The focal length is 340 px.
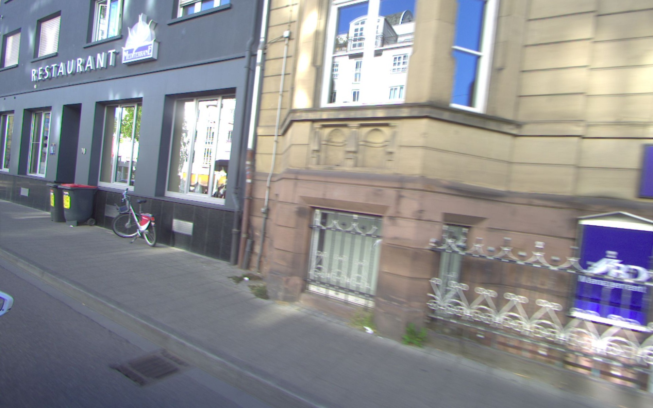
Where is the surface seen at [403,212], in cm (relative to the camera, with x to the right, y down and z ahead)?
(87, 0, 385)

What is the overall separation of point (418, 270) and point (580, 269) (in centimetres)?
150

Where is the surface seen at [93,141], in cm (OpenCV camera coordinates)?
(-678, -200, 969)

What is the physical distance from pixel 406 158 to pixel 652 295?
2.57 meters

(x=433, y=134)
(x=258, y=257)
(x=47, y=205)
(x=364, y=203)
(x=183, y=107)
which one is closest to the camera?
(x=433, y=134)

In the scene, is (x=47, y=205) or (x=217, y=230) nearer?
(x=217, y=230)

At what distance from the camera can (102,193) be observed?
359 inches

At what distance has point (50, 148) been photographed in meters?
11.0

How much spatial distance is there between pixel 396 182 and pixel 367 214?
0.54 meters

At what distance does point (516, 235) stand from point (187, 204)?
20.4 feet

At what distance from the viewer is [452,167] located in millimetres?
3955

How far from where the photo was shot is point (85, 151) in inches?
383

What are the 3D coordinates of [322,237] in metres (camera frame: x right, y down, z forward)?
(-0.08, 0.34, 4.88)

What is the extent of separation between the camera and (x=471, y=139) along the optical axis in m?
3.99

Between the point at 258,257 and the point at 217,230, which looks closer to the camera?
the point at 258,257

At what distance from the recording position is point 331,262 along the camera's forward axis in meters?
5.51

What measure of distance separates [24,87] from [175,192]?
9164 mm

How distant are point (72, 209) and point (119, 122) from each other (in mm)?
2597

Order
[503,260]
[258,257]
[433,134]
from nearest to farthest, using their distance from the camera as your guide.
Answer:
[503,260] → [433,134] → [258,257]

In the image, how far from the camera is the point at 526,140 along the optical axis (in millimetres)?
4124

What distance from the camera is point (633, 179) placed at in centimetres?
370

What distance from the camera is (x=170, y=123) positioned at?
8.15m

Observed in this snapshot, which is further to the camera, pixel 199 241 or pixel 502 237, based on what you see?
pixel 199 241
